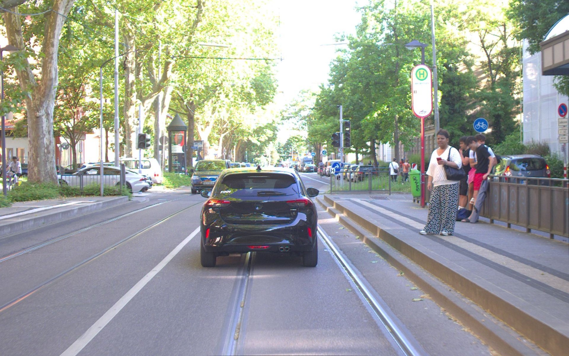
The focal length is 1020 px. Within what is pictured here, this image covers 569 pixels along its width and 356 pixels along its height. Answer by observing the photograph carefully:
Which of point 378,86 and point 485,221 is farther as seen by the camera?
point 378,86

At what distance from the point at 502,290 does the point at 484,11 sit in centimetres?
6543

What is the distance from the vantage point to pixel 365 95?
63610 millimetres

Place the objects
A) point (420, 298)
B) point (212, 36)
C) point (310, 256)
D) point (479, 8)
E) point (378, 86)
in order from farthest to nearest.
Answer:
point (479, 8) → point (378, 86) → point (212, 36) → point (310, 256) → point (420, 298)

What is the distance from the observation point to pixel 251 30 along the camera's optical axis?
58172 mm

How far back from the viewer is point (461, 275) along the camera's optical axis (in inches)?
426

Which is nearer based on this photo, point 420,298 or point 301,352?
point 301,352

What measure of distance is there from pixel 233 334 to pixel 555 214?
8543 millimetres

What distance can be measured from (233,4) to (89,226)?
38.5 meters

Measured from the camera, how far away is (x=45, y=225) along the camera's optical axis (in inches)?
885

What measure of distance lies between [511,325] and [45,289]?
6.36 meters

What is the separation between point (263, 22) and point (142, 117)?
9429 millimetres

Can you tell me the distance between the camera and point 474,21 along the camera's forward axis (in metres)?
73.8

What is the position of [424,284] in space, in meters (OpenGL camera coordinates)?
(1.69, -1.30, -12.11)

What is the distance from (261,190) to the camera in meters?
14.1

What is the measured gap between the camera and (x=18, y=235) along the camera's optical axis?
19193 mm

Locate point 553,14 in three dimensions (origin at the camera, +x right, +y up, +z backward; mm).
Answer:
(7869, 4590, -29464)

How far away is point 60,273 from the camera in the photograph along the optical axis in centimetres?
1418

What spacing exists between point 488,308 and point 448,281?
221 centimetres

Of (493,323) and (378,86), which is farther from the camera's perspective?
(378,86)

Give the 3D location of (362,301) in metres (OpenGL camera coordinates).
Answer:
(0.90, -1.41, -11.38)

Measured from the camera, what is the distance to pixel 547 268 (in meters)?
11.5

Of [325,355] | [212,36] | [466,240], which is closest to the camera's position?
[325,355]
